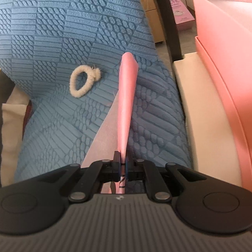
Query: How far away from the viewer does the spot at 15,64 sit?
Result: approximately 22.4 centimeters
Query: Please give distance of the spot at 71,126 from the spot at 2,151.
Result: approximately 21.1 centimeters
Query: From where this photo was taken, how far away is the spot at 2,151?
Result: approximately 25.0 centimeters
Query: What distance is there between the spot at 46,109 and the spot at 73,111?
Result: approximately 9.1 centimeters
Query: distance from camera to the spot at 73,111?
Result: approximately 27.1 centimeters
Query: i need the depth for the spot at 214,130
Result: approximately 17.8 centimeters
